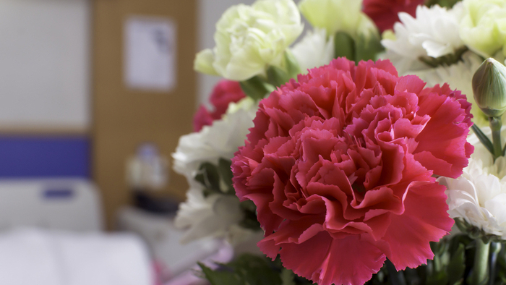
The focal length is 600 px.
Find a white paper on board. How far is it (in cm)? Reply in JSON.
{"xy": [149, 53], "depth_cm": 244.4}
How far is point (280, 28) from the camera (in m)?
0.423
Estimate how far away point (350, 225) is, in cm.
31.5
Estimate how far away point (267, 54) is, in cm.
42.1
